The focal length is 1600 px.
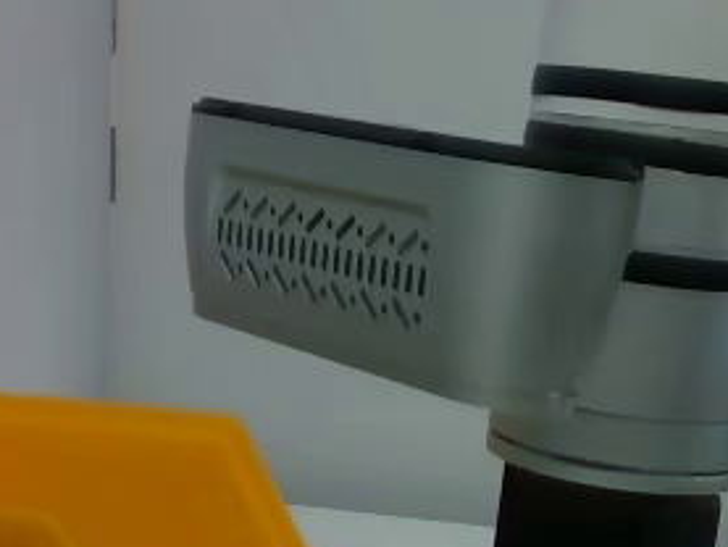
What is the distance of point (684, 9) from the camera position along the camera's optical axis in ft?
0.923

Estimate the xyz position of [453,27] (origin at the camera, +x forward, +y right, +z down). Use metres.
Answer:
(0.866, 0.048, -0.130)

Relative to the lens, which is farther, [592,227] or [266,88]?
[266,88]

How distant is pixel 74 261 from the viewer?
2.926 feet

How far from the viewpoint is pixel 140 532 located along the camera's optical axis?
0.556 m

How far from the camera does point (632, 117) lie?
28.5 cm

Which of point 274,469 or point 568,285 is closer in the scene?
point 568,285

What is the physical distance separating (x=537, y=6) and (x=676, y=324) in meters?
0.592

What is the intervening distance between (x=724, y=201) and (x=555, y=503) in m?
0.067

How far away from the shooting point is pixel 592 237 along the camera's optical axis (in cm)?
27.2

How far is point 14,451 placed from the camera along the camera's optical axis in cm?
56.5

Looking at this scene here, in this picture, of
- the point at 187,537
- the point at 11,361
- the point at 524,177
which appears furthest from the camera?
the point at 11,361

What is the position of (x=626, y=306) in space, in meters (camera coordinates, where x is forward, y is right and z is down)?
(0.283, 0.047, 0.006)

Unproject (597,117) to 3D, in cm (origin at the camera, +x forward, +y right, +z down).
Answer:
(28.8, 4.2, -2.8)

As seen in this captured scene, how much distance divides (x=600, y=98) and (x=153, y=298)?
66.5cm

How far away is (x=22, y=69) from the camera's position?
822 millimetres

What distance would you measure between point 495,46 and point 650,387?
1.942 feet

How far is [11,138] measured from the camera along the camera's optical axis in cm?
81.2

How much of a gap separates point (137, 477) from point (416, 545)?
287 millimetres

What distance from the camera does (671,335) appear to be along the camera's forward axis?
284 millimetres

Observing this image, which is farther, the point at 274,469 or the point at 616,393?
the point at 274,469

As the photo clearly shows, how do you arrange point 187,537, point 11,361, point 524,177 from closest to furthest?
point 524,177 → point 187,537 → point 11,361
